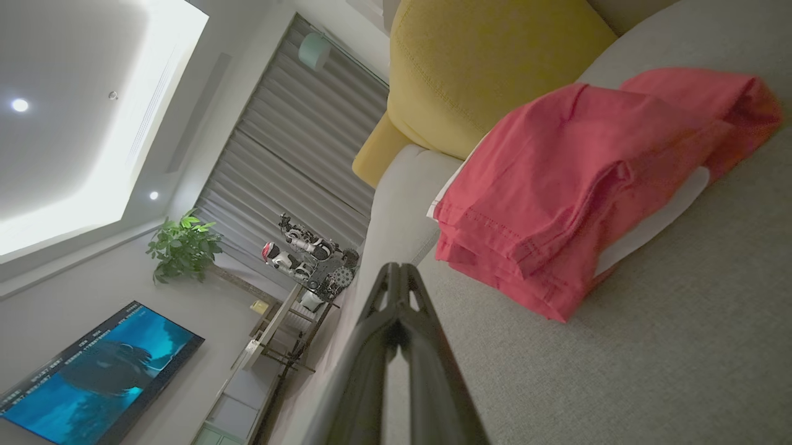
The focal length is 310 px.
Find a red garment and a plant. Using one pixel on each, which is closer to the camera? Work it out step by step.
Red garment: at (588, 185), depth ≈ 17.8 cm
Plant: at (182, 250), depth ≈ 317.1 cm
Compare the depths: 17.8 < 317.1
Closer to the camera: red garment
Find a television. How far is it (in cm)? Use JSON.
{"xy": [93, 365], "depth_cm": 210.7}
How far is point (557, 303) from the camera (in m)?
0.19
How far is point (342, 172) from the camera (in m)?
3.73
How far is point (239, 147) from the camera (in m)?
3.63
